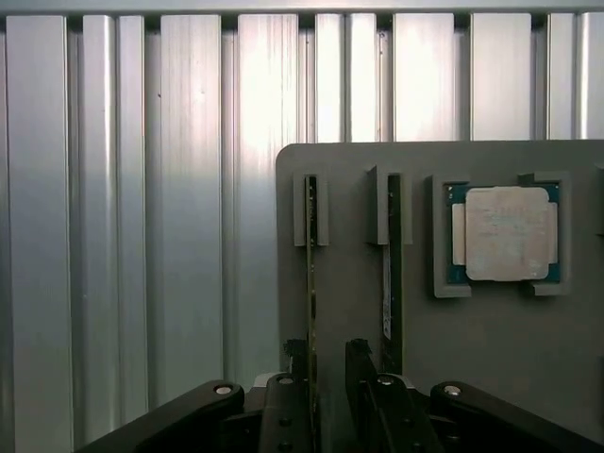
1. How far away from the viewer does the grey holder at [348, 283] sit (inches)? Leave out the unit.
7.2
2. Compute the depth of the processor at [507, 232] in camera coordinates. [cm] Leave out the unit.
16.9
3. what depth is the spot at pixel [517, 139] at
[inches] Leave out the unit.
7.4
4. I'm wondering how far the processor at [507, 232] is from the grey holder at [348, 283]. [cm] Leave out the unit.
7.7
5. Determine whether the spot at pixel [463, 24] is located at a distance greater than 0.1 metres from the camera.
Yes
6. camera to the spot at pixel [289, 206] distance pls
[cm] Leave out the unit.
18.5
